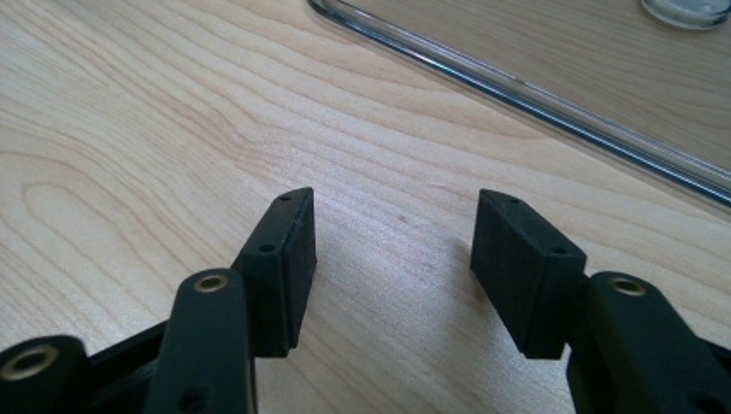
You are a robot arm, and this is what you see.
What is the depth value of the spot at pixel (602,83)? (in metres) Just the number. Answer: 0.148
Would the spot at pixel (316,287) be more than 0.21 meters from the camera in this shot? Answer: No
Give me the depth of the spot at pixel (359,211). (in metres) Just the number. Answer: 0.119
The spot at pixel (273,342): less than 0.1 meters from camera? Answer: Yes
What depth would a depth sensor at the camera report for the spot at pixel (528,57)? (in metres) Just the number. Answer: 0.155
Give me the depth of the spot at pixel (697,33). (in metres) Just the number. Answer: 0.163
